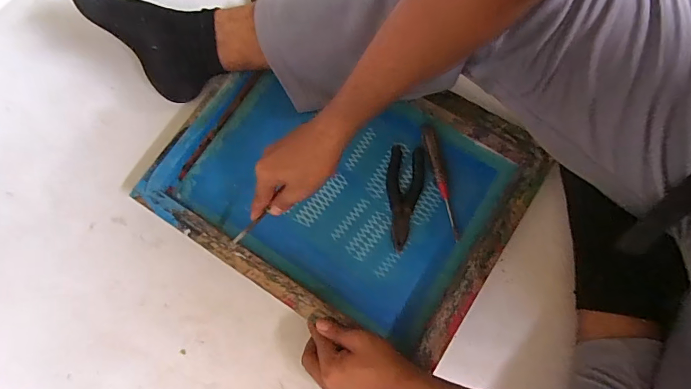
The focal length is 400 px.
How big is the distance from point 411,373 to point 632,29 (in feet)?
1.333

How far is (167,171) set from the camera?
1.799 ft

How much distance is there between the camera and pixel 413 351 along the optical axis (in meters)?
0.501

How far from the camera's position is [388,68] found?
0.378 m

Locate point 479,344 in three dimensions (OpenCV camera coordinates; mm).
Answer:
(173, 193, 520)

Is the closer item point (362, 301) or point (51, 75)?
point (362, 301)

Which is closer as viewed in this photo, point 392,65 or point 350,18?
point 392,65

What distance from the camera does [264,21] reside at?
0.491m

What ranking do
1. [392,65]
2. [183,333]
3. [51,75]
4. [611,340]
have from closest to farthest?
1. [392,65]
2. [611,340]
3. [183,333]
4. [51,75]

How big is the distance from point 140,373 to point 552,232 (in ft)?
1.835

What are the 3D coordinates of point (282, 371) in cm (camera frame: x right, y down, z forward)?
(-8.1, 22.8, 51.9)

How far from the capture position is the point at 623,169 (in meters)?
0.427

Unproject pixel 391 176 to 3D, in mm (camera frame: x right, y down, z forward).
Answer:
(66, -26, 576)

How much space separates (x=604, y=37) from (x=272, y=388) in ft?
1.783

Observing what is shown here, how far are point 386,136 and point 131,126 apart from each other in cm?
38.2

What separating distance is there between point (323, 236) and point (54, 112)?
45.3 cm

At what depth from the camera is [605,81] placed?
16.01 inches

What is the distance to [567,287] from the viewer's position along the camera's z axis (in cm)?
50.9

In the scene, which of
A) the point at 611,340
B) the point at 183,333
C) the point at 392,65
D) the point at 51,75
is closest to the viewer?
the point at 392,65

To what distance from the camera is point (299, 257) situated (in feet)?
1.815

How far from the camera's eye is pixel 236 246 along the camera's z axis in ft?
1.719

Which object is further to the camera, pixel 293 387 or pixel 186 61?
pixel 186 61

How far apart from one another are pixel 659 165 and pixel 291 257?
0.436 meters
